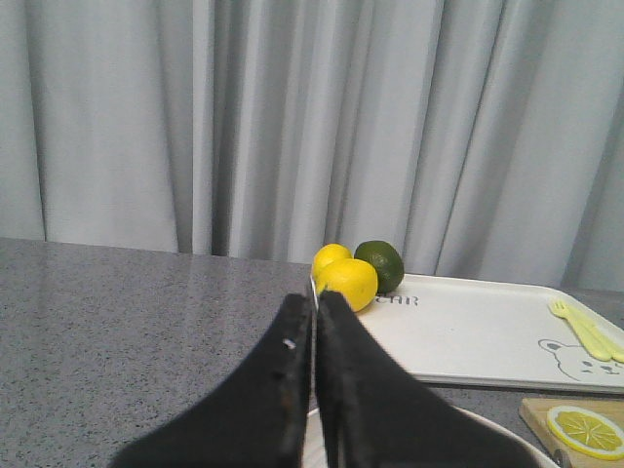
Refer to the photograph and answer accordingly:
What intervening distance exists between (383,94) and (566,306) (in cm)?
39.2

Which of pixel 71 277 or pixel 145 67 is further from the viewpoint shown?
pixel 145 67

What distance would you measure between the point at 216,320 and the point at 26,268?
0.902ft

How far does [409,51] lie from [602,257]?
0.488 m

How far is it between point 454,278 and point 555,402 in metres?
0.310

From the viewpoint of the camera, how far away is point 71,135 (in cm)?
68.6

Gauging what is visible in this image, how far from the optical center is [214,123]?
2.275 feet

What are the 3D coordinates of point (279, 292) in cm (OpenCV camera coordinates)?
(-4.4, 10.4, 62.4)

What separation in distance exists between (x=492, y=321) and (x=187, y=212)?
46.1 cm

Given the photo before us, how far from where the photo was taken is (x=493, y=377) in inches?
17.76

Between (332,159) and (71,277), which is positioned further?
(332,159)

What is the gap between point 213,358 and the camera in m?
0.455

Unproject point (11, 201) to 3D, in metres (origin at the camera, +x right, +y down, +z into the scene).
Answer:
(-0.433, -0.016, 0.693)

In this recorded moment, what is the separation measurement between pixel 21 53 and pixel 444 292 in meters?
0.663

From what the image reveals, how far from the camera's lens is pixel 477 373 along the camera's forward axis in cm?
47.3

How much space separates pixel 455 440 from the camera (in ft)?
0.202

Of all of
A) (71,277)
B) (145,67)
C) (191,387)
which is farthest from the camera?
(145,67)

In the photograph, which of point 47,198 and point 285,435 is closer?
point 285,435

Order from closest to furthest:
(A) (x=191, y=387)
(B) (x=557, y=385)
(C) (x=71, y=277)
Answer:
(A) (x=191, y=387), (B) (x=557, y=385), (C) (x=71, y=277)

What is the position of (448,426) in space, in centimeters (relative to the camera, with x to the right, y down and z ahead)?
(1.8, 2.9, 6.5)

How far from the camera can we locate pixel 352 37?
68.3 centimetres

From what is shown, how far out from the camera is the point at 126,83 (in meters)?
0.664

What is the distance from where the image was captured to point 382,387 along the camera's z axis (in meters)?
0.075
